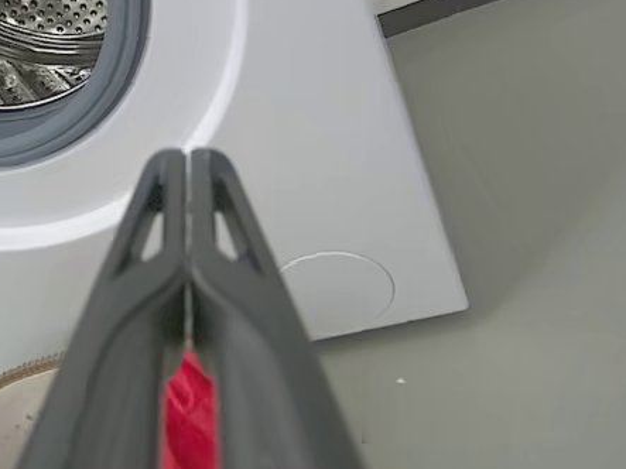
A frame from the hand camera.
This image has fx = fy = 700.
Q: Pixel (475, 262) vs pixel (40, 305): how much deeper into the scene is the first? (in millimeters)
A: 104
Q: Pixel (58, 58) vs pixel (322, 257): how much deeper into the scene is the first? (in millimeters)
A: 208
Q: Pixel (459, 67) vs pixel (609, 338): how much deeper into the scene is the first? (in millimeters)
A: 351
